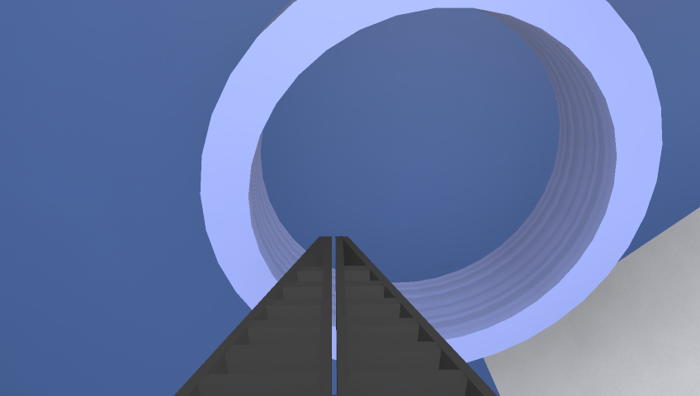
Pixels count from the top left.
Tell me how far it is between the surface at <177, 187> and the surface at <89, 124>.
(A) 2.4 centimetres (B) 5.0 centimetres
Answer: A
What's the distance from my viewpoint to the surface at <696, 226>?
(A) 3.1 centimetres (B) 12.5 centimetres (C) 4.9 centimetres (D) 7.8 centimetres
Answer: B
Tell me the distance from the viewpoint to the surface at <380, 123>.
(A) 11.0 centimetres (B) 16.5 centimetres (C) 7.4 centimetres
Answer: A
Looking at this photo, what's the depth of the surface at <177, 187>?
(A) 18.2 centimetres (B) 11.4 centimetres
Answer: B
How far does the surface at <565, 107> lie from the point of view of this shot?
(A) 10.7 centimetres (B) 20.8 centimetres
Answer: A
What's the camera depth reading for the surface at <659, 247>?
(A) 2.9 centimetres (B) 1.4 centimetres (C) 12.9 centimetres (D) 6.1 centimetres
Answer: C
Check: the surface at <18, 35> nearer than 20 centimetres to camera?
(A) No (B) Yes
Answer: B
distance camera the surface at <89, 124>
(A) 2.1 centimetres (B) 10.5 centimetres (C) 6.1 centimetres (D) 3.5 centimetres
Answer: B
